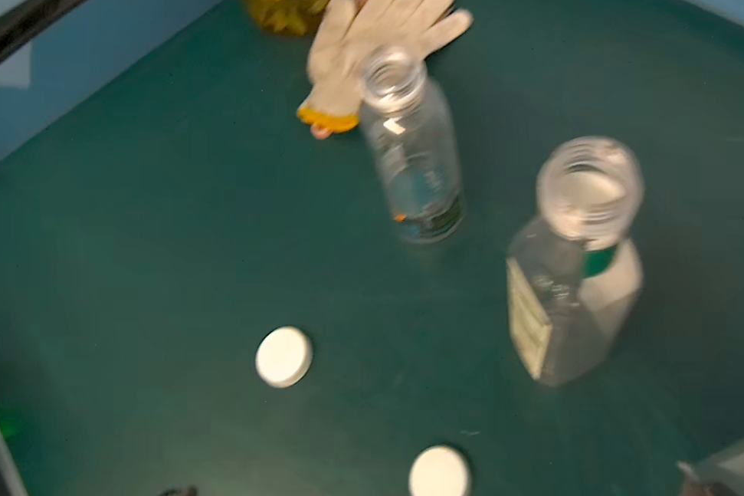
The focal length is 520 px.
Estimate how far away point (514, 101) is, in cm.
51.5
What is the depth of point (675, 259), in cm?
41.3
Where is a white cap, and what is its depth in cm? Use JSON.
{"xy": [281, 360], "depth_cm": 40.9}
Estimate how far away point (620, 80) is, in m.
0.512
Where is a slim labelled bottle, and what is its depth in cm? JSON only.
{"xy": [572, 254], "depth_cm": 25.4}
